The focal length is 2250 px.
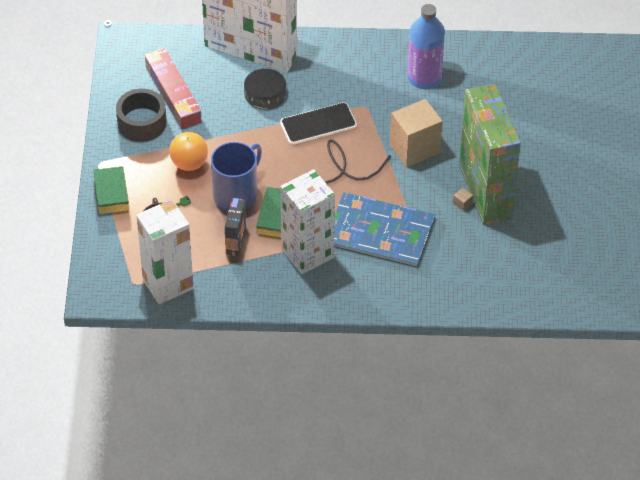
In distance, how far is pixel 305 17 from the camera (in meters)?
5.639

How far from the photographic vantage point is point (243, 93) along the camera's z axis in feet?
14.816

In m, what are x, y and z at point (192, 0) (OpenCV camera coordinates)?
(-0.322, -0.604, 5.673)

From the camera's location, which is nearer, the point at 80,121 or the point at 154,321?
the point at 154,321

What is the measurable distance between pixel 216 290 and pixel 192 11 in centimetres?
158.8

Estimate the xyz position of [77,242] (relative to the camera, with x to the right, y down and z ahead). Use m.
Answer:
(-0.462, 0.005, 4.284)

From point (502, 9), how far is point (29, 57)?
1188mm

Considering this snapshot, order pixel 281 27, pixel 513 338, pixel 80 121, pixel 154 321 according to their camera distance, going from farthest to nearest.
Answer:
1. pixel 80 121
2. pixel 513 338
3. pixel 281 27
4. pixel 154 321

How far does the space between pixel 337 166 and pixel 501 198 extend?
0.343 meters

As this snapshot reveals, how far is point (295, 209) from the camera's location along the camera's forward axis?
4.107 metres

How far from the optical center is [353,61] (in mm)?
4570

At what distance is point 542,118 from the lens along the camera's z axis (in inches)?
176.30

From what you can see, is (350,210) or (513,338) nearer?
(350,210)

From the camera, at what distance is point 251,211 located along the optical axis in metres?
4.330

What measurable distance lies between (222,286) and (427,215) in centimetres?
42.1

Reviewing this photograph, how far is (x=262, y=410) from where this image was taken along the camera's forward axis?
4919 millimetres

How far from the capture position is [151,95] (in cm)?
445.1
